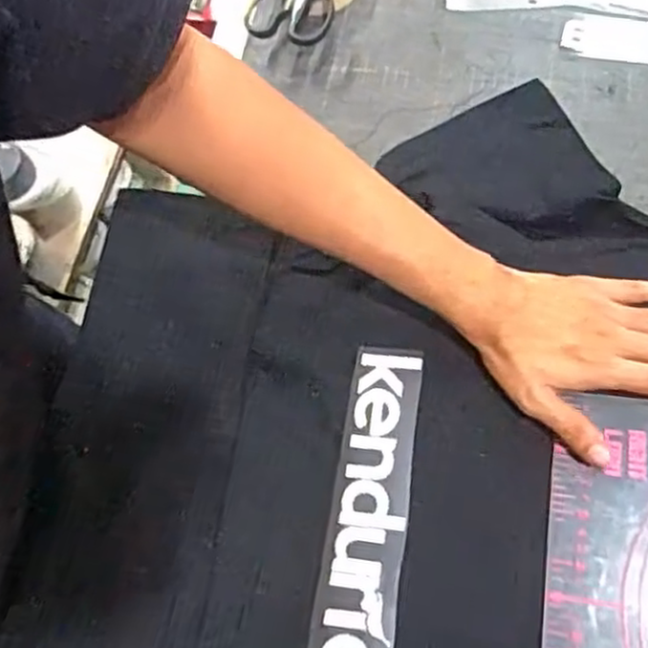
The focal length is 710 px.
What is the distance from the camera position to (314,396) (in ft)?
1.774

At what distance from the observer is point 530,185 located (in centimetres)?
55.3

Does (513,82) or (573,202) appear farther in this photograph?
(513,82)

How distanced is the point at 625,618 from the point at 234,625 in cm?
24.8

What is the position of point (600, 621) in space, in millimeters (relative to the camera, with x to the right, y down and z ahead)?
(175, 184, 459)

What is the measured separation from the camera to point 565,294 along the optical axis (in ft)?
1.606

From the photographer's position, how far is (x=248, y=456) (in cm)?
53.5

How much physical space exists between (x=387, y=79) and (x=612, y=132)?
0.205 m

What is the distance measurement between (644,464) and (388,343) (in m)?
0.198

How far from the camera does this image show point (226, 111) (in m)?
0.413

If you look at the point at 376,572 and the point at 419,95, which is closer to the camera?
the point at 376,572

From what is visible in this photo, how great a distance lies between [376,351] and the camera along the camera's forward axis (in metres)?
0.539

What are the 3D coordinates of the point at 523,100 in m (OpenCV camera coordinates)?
(0.173, -0.194, 0.581)

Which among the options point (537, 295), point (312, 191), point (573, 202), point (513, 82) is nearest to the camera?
point (312, 191)

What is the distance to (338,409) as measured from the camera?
536 millimetres

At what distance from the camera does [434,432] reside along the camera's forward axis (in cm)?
51.8

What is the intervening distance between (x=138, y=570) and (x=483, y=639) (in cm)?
22.8

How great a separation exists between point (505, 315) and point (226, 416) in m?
0.212

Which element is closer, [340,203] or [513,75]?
[340,203]

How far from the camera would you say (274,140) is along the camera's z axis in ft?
1.394

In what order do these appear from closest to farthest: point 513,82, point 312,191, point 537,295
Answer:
point 312,191
point 537,295
point 513,82

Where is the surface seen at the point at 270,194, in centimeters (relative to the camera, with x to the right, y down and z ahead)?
(-3.2, -8.1, 44.3)

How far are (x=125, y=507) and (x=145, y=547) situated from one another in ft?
0.097
